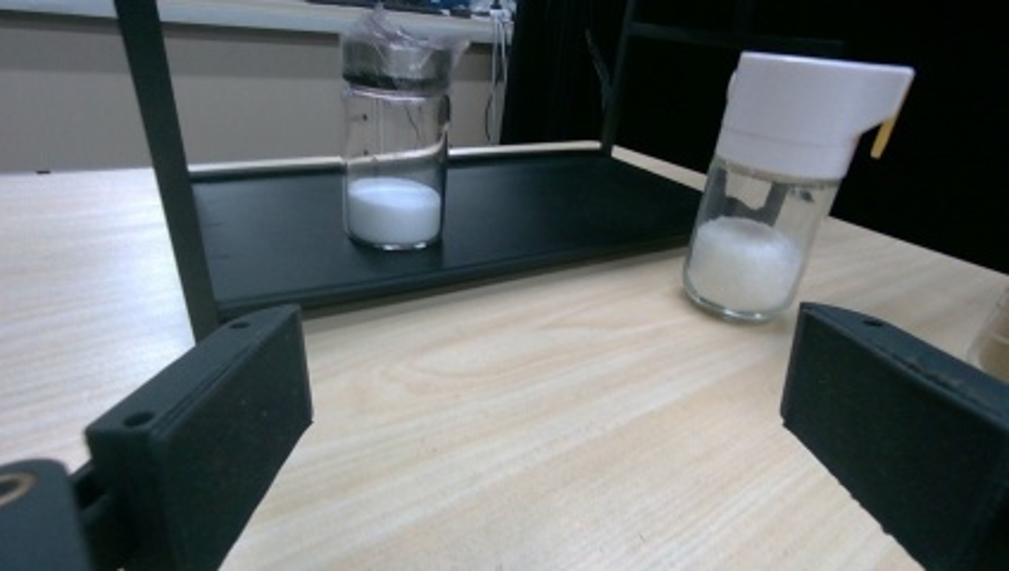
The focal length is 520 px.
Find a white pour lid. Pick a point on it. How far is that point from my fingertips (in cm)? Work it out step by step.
Where the fingertips would meet: at (551, 315), depth ≈ 11.2 cm
White pour lid: at (807, 101), depth ≈ 21.6 cm
Ahead = object depth − fingertip depth = 21.6 − 11.2 = 10.4 cm
Right of the fingertips ≈ 11.8 cm
Down from the fingertips ≈ -8.4 cm
Straight-line distance = √(ahead² + right² + down²) = √(10.4² + 11.8² + (-8.4)²) = 17.8 cm
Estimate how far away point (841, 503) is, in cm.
17.1
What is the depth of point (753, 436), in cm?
19.7
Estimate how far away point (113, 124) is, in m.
1.285
